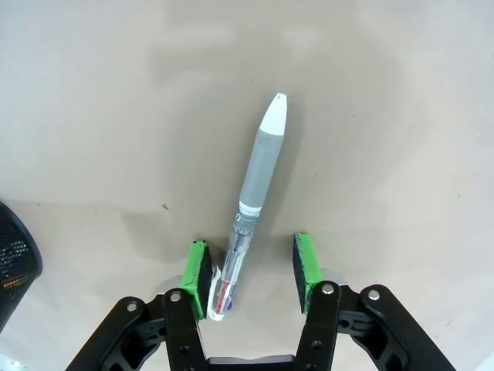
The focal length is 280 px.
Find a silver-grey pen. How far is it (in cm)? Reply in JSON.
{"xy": [258, 178], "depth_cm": 12.2}
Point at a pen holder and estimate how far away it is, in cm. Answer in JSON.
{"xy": [11, 262], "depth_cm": 13.4}
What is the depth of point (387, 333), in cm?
7.8
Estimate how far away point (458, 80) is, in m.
0.10
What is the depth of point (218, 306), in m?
0.16
